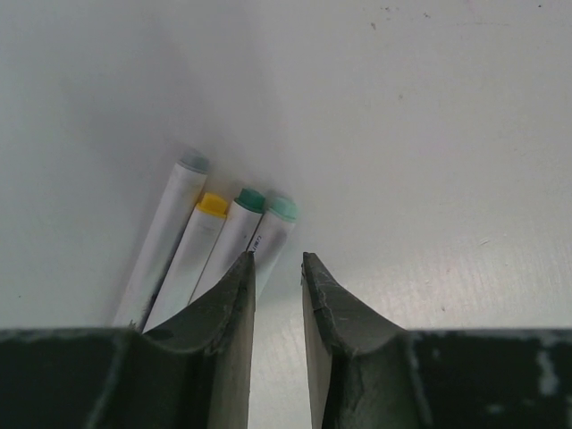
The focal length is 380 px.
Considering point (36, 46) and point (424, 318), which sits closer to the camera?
point (36, 46)

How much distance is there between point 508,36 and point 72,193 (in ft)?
0.616

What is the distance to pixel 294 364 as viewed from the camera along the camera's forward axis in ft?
0.559

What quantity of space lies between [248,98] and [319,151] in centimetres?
3.5

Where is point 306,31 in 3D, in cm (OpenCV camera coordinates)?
(0.8, -7.2, 15.0)

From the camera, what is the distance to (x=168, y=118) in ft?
0.497

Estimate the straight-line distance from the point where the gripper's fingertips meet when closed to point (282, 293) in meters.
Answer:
0.022

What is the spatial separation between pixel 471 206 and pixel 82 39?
0.171 meters

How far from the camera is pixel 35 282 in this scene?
0.157 meters

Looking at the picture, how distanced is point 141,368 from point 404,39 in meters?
0.157

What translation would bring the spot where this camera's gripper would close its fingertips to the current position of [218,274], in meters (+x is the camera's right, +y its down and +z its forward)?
(-0.025, 0.006, 0.005)

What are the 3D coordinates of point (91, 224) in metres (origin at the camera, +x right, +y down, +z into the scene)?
(-0.079, 0.004, 0.155)

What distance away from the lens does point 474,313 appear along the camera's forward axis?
173mm

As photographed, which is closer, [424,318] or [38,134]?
[38,134]

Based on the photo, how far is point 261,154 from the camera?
0.156 metres

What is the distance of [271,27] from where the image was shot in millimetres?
149

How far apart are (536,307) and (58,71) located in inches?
8.90

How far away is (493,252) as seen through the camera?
0.554ft

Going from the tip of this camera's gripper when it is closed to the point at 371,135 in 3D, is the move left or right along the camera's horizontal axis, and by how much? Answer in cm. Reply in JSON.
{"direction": "right", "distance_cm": 3.7}

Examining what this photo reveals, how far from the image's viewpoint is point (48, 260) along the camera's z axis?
6.15 inches

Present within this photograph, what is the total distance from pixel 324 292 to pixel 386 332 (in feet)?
0.091

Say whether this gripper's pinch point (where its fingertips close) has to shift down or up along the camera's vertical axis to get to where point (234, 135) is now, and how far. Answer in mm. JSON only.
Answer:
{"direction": "up", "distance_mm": 50}

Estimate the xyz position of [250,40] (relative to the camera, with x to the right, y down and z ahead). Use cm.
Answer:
(-1.4, -6.8, 14.9)

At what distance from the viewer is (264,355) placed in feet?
0.554
